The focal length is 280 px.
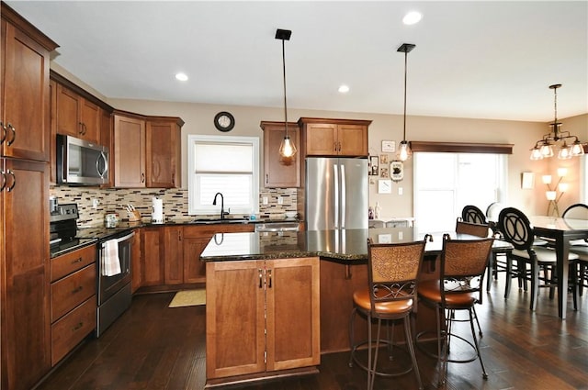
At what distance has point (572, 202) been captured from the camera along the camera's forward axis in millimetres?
5234

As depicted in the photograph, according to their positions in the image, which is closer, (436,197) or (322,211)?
(322,211)

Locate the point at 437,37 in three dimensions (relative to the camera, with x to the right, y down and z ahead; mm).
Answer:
(1262, -1387, 2496)

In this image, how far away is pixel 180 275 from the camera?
3.77 m

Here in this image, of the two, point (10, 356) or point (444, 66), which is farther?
point (444, 66)

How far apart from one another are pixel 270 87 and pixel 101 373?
132 inches

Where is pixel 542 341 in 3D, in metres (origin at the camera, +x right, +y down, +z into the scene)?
(2.14, 1.27, 2.45)

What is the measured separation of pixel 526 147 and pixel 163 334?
22.4ft

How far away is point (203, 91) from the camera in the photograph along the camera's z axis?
3.80 meters

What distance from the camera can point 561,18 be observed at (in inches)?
88.4

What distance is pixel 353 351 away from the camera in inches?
84.5

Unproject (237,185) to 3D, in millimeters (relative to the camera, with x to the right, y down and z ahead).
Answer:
(-890, -145, 4477)

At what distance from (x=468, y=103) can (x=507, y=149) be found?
1.66 m

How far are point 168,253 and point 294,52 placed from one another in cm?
289

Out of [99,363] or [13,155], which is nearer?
[13,155]

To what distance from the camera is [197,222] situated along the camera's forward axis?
3.81 metres

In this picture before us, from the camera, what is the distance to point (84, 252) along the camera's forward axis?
94.9 inches

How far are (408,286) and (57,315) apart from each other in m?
2.59

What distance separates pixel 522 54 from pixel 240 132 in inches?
140

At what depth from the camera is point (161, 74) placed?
326 cm

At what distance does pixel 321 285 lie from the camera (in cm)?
230

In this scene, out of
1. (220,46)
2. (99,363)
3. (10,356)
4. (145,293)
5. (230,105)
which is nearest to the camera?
(10,356)

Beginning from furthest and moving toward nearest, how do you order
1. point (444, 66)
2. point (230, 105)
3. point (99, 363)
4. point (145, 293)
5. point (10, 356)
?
point (230, 105), point (145, 293), point (444, 66), point (99, 363), point (10, 356)
